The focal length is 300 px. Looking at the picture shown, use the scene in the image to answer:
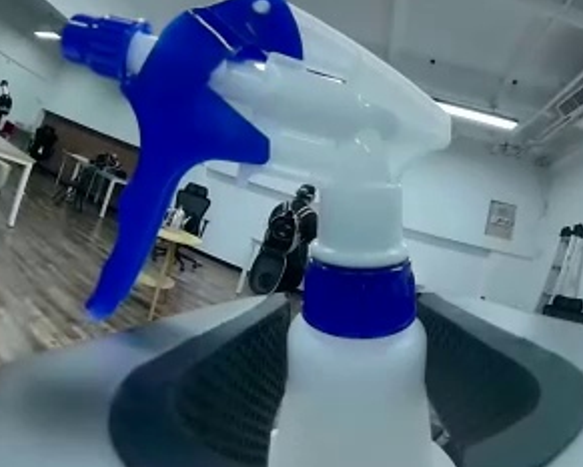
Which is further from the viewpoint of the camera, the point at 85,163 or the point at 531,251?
the point at 85,163

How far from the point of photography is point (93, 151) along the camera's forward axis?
552.7cm

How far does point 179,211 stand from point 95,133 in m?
4.608

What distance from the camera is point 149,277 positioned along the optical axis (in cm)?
260.8

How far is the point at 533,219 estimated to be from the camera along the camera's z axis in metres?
3.619

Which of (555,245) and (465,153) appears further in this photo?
(465,153)

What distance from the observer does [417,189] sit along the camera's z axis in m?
4.095

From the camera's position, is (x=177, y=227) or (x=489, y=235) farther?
(x=489, y=235)

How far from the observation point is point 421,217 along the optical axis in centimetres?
409.0

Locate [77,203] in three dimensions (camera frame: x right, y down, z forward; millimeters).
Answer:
(-3750, -336, 4936)

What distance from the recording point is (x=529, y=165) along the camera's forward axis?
360.7 centimetres

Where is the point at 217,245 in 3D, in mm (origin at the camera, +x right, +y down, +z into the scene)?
(-1157, 205, 4866)

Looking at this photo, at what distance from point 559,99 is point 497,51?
0.821 metres

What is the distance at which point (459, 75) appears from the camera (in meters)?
2.840

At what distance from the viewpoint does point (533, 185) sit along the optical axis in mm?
3603

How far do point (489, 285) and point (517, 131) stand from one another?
224.2 centimetres

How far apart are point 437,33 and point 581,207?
2759mm
